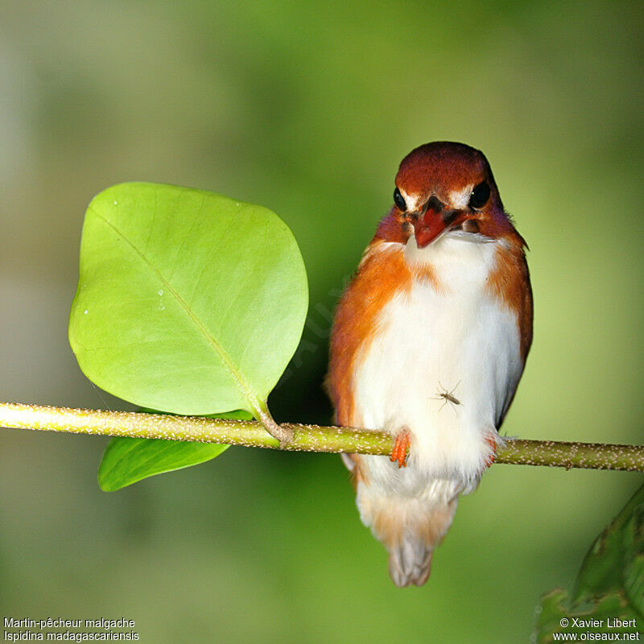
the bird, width 49 millimetres
